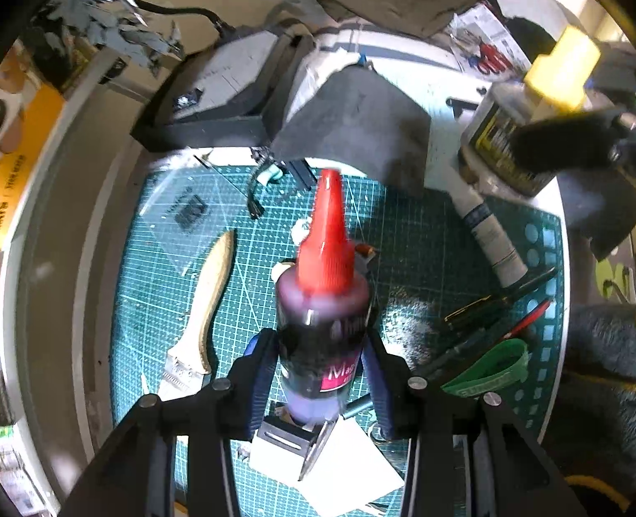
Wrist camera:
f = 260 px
<question>Could you estimate how far the spot at x=184, y=333 is from the camera?</question>
<answer>~21 cm</answer>
<question>I want the one farther from the camera, the spot at x=143, y=124 or the spot at x=174, y=389.</question>
<answer>the spot at x=143, y=124</answer>
<question>How far into the scene is the spot at x=181, y=428, counting from the camera?</question>
<answer>~6 cm</answer>
<question>The spot at x=117, y=288 nearer to the lens than the spot at x=397, y=156?</question>
<answer>no</answer>
